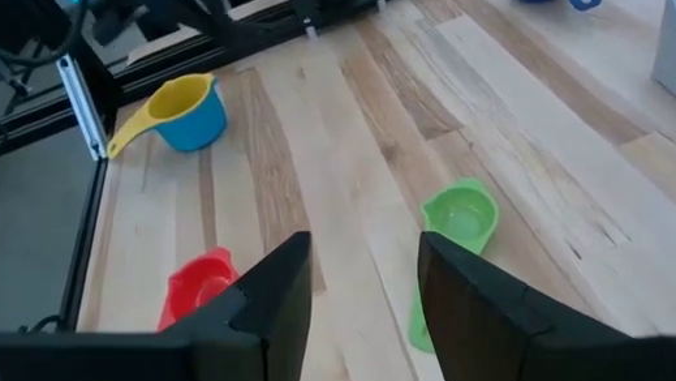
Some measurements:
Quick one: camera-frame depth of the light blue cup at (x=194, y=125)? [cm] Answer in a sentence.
The light blue cup at (x=194, y=125) appears at a camera distance of 46.8 centimetres.
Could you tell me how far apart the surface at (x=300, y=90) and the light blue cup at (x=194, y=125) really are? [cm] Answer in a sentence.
The vector from the surface at (x=300, y=90) to the light blue cup at (x=194, y=125) has a length of 13.5 centimetres.
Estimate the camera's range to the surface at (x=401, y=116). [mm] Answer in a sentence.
The camera sees the surface at (x=401, y=116) at a depth of 443 millimetres.
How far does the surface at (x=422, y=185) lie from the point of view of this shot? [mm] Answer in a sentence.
The distance between the lens and the surface at (x=422, y=185) is 379 millimetres.
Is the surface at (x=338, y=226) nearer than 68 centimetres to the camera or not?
Yes
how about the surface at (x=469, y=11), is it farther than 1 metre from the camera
No
